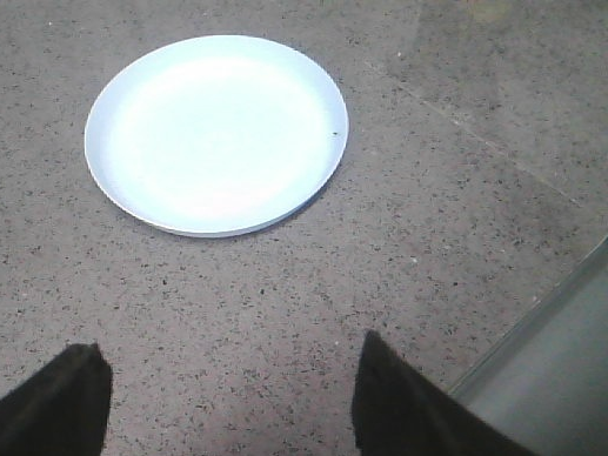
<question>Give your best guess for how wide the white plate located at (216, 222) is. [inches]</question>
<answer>7.2 inches</answer>
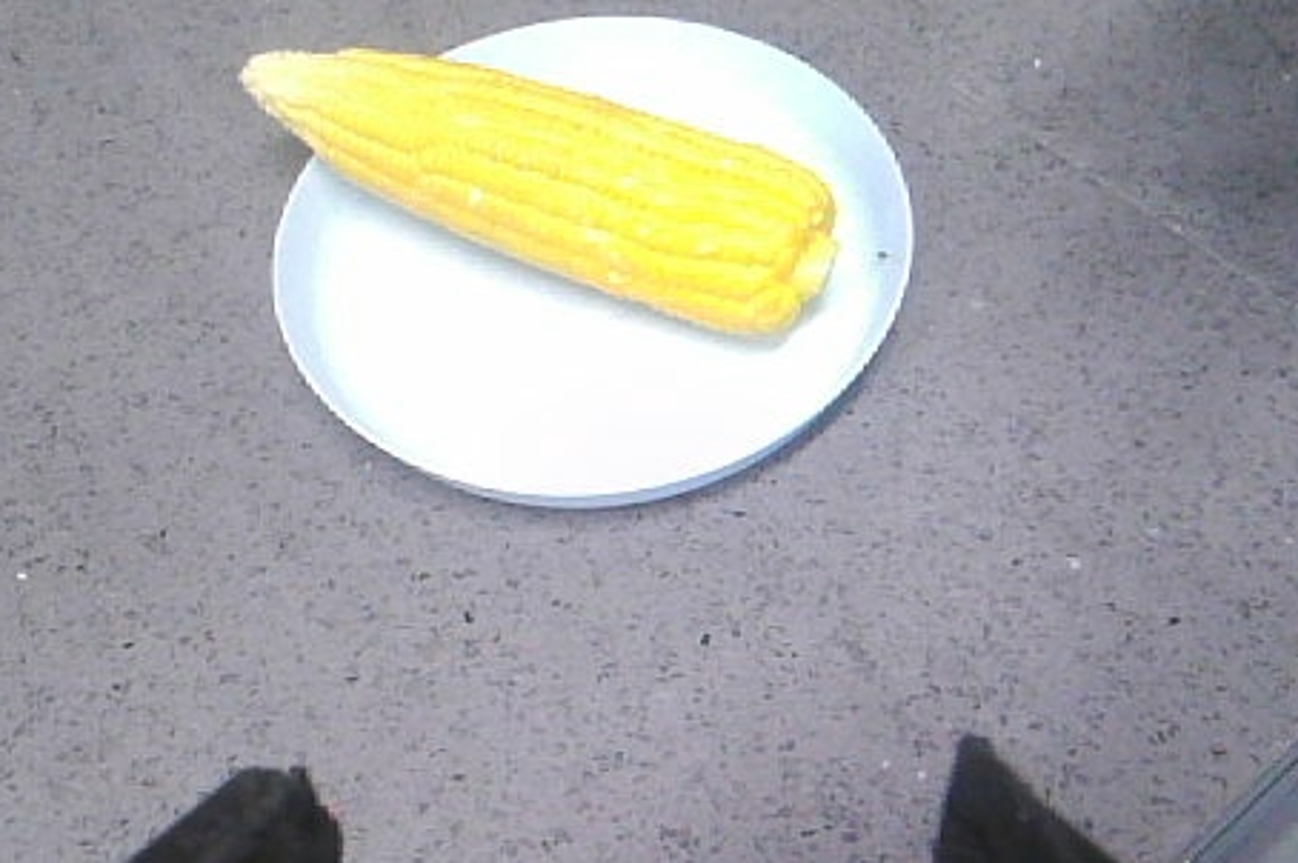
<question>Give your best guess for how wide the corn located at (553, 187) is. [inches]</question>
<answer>1.8 inches</answer>
